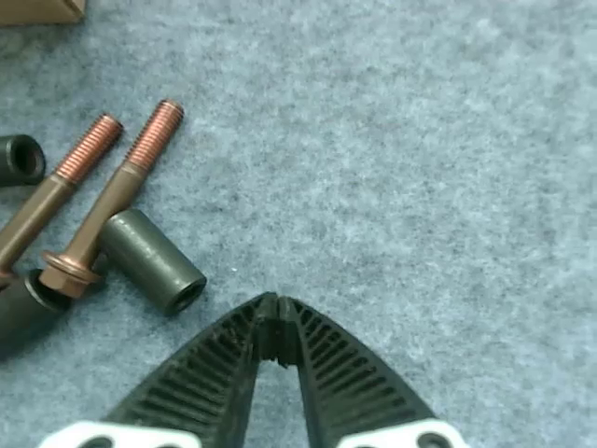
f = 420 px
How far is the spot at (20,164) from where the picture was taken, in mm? 147 mm
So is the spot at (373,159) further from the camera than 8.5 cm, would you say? yes
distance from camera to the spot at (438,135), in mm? 145 mm
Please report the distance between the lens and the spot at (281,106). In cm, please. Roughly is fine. 15 cm
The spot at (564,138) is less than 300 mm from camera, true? yes
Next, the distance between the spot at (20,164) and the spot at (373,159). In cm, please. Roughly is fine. 12 cm
